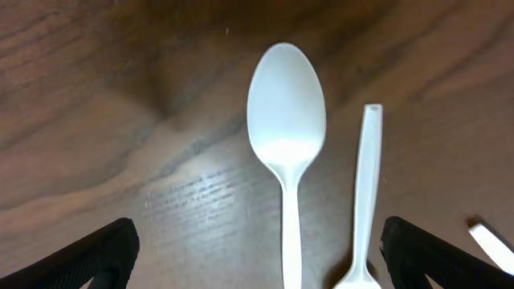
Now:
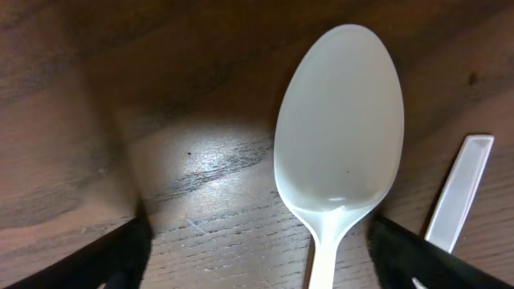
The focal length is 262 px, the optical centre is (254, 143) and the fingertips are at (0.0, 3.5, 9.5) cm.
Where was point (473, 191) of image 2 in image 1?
[379, 144]
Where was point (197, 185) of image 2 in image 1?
[200, 150]
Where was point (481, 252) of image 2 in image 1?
[399, 190]
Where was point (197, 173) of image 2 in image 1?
[199, 142]
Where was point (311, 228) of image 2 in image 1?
[277, 174]
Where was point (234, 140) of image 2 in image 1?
[222, 118]
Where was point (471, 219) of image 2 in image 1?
[384, 165]
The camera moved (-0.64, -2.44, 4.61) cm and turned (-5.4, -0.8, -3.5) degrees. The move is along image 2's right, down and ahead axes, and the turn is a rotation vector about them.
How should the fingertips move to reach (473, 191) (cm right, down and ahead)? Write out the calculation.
Match in image 1: (379, 144)
Lens distortion: small
Corrected for the turn = (379, 144) rotated by (5.4, 0.8, 3.5) degrees = (384, 127)
Parallax in x = 384 - 473 = -89 px
Pixels from centre = 384 - 254 = 130 px
Depth = (focal length × move right - pixels from centre × move ahead) / parallax = (262 × (-0.64) - 130 × 4.61) / (-89) = (-167.68 - 599.3) / (-89) = -766.98 / (-89) = 8.6 cm
Right of the camera = (x - centre x) × depth / focal length = (473 - 254) × 8.6 / 262 = 7.2 cm
Down from the camera = (y - centre y) × depth / focal length = (191 - 143) × 8.6 / 262 = 1.6 cm
Offset = (right, down, depth) - fingertips = (7.2, 1.6, 8.6) - (0.0, 3.5, 9.5) = (7.2, -1.9, -0.9) cm
Between the fingers? no
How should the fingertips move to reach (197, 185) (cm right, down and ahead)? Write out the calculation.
Match in image 1: (200, 150)
Lens distortion: small
Corrected for the turn = (200, 150) rotated by (5.4, 0.8, 3.5) degrees = (204, 122)
Parallax in y = 122 - 185 = -63 px
Pixels from centre = 122 - 143 = -21 px
Depth = (focal length × move down - pixels from centre × move ahead) / parallax = (262 × (-2.44) - (-21) × 4.61) / (-63) = (-639.28 - (-96.81)) / (-63) = -542.47 / (-63) = 8.6 cm
Right of the camera = (x - centre x) × depth / focal length = (197 - 254) × 8.6 / 262 = -1.9 cm
Down from the camera = (y - centre y) × depth / focal length = (185 - 143) × 8.6 / 262 = 1.4 cm
Offset = (right, down, depth) - fingertips = (-1.9, 1.4, 8.6) - (0.0, 3.5, 9.5) = (-1.9, -2.1, -0.9) cm
Between the fingers? no
